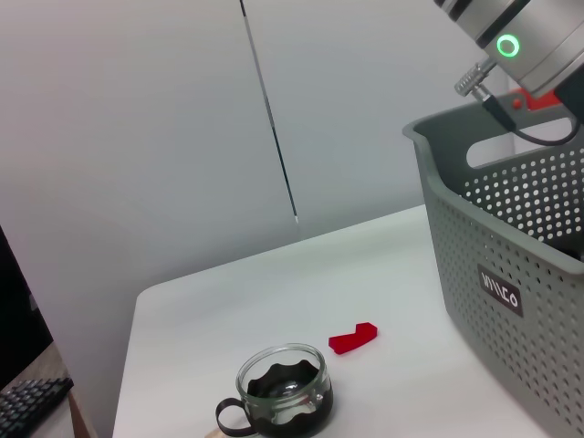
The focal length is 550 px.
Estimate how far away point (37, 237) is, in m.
0.772
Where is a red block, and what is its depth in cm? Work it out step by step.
Position in the image: (354, 338)
Edge pixels: (331, 349), (376, 327)
Span in the image = √((376 − 331)² + (349 − 327)²) = 50 px
Physical span ≈ 5.1 cm
Distance from the camera = focal length × physical span / span in the image = 550 × 5.1 / 50 = 56.1 cm
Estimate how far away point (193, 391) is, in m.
0.533
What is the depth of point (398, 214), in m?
0.807
